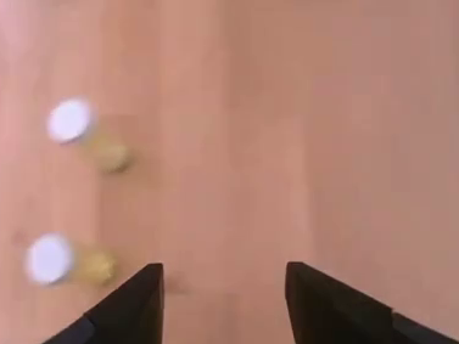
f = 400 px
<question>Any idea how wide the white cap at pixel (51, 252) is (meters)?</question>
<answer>0.027 m</answer>
